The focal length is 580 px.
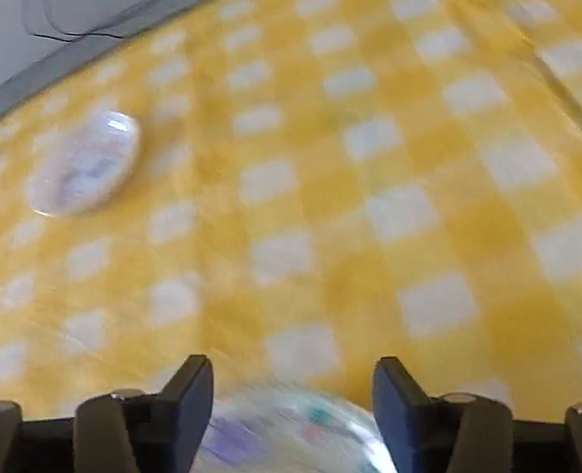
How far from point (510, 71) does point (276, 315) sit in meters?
0.190

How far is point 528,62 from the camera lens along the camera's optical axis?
31.6 centimetres

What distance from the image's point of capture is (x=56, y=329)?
34.0cm

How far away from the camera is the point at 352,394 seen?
246 millimetres

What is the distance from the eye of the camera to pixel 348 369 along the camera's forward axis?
0.253 meters

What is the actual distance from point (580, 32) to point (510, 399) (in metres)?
0.228

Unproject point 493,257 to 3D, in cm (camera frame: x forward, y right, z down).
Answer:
(25.6, 9.0, 1.0)

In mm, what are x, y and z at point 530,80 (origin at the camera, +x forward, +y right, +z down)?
(307, 134, -87)

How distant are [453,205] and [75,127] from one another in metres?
0.337

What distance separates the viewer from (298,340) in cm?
27.2

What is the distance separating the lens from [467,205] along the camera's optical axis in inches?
10.94

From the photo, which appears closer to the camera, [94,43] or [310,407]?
[310,407]

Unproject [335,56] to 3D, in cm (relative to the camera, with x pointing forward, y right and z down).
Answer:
(38.9, 3.0, -12.1)

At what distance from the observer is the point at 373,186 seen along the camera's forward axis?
308mm

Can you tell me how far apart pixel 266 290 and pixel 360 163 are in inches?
3.43

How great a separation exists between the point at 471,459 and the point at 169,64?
1.487ft

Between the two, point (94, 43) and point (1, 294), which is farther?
point (94, 43)

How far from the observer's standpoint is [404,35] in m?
0.374

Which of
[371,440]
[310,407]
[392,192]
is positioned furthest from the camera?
[392,192]

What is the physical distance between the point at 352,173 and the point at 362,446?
0.153 metres

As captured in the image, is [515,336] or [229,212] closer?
[515,336]

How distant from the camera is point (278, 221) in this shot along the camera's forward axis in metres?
0.320

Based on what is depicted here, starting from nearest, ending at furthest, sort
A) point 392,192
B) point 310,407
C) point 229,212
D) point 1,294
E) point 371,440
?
1. point 371,440
2. point 310,407
3. point 392,192
4. point 229,212
5. point 1,294
